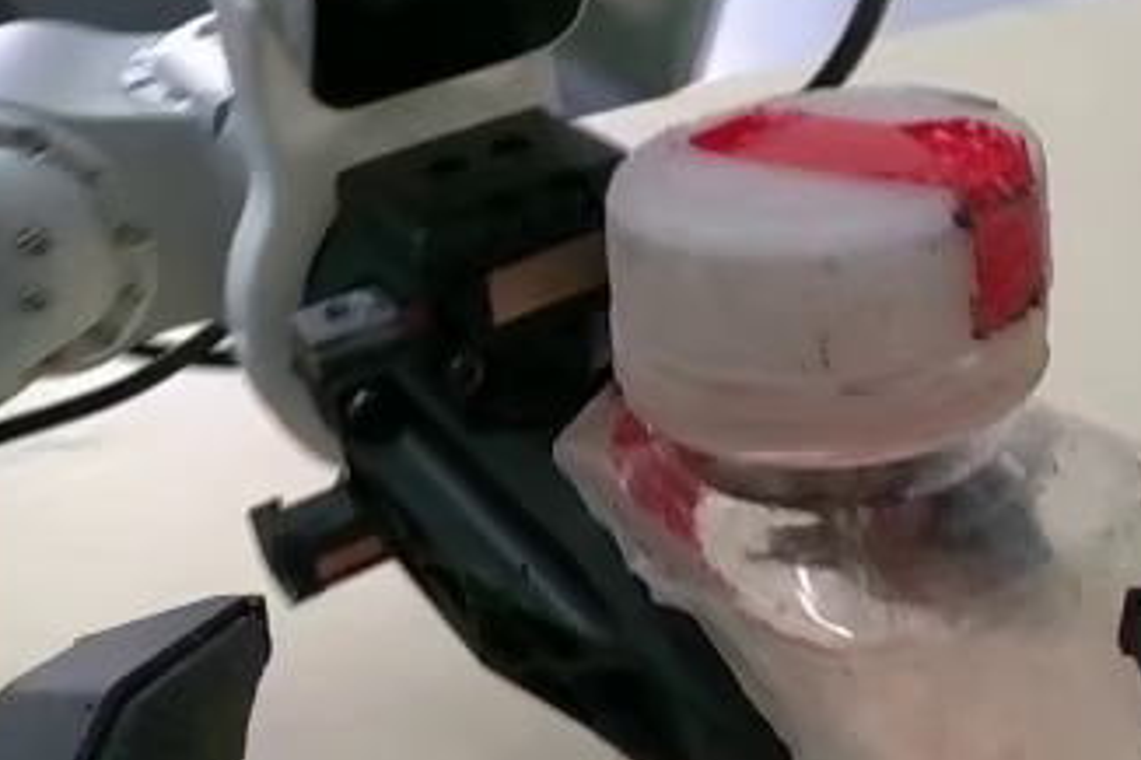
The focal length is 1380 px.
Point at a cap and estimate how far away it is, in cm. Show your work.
Location: (831, 260)
Edges: (610, 276), (1048, 276)
Apparent size = 1048 - 610 = 438 px
Real size ~ 3.6 cm
Distance from the camera = focal length * real size / apparent size = 1380 * 3.6 / 438 = 11.3 cm
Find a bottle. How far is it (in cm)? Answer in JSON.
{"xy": [824, 457], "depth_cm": 11.4}
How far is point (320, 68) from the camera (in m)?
0.179
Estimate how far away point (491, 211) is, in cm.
18.6
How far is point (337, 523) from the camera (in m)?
0.198
